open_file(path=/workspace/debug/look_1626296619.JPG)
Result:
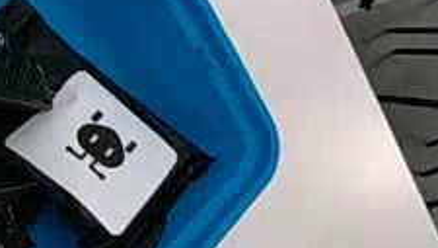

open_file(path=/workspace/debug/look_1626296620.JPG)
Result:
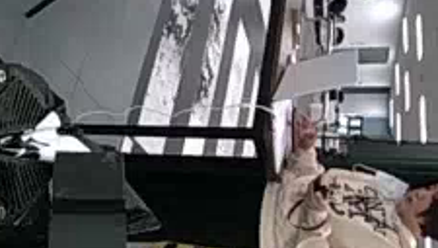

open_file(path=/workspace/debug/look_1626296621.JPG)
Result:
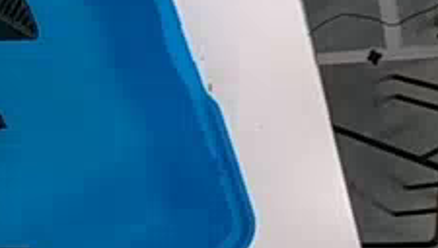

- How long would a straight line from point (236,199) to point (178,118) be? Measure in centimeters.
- 7.7 centimetres
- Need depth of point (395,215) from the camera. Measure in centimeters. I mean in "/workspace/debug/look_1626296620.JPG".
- 151.2 centimetres
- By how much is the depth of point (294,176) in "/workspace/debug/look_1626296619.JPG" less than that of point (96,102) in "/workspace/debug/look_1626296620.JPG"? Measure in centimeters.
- 171.9 centimetres
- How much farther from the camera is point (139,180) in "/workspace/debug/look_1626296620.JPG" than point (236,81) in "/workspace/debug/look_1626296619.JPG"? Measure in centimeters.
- 159.2 centimetres
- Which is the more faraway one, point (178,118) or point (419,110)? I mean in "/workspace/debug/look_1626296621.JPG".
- point (419,110)
